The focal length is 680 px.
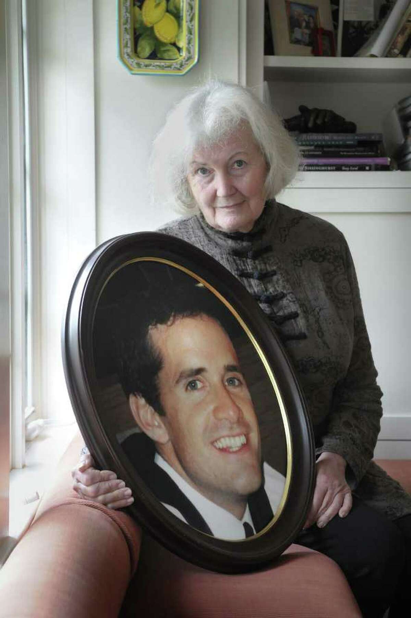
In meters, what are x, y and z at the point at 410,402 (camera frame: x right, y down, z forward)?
(0.78, 0.36, 2.59)

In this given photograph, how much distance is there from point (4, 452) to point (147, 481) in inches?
10.4

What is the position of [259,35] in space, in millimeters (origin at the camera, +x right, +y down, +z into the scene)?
(192, -979, 2430)

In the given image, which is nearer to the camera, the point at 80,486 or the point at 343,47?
the point at 80,486

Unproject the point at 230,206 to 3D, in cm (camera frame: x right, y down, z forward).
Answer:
(5, -22, 148)

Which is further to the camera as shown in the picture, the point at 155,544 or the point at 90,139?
the point at 90,139

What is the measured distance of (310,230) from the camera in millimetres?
1594

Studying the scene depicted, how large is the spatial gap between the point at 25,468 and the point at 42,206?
0.89 meters

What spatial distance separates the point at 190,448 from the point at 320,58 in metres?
1.84

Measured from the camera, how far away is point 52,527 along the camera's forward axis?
1.00m

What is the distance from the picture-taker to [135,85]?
7.77ft

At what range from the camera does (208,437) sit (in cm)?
113

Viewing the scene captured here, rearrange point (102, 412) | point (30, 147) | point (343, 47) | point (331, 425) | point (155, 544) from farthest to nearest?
point (343, 47) → point (30, 147) → point (331, 425) → point (155, 544) → point (102, 412)

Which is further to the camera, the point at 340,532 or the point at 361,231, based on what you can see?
the point at 361,231

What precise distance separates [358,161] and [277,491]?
1601 mm

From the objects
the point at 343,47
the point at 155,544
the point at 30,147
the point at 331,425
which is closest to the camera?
the point at 155,544

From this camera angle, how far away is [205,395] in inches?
45.5

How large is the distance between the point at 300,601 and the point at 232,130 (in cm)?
93

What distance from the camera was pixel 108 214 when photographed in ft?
7.85

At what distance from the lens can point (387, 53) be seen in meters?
2.52

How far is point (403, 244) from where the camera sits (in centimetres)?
252

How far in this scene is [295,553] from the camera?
4.02 feet

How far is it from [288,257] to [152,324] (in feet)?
1.63
